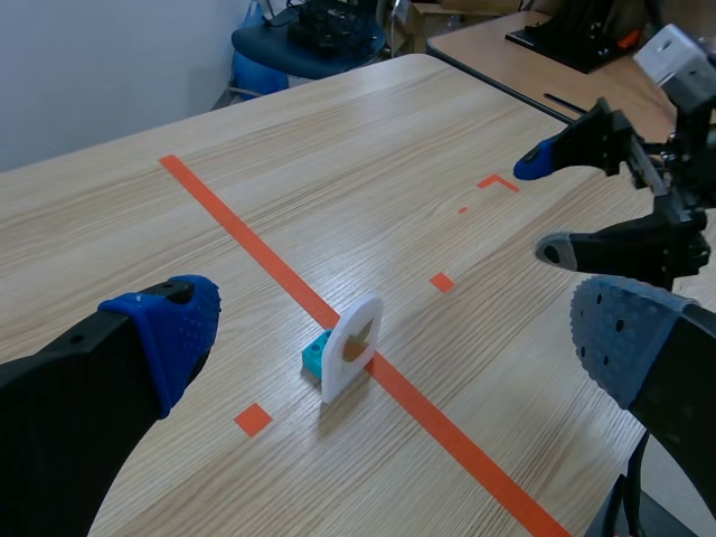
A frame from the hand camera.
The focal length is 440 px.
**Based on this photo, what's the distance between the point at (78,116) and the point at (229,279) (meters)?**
About 1.009 meters apart.

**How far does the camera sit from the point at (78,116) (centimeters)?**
Close to 110.0 centimeters.

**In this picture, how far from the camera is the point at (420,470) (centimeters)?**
The depth is 30.4 centimeters.

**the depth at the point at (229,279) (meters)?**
I'd say 0.396 meters.

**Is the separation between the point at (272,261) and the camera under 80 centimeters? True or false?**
true

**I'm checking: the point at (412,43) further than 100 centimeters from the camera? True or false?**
true

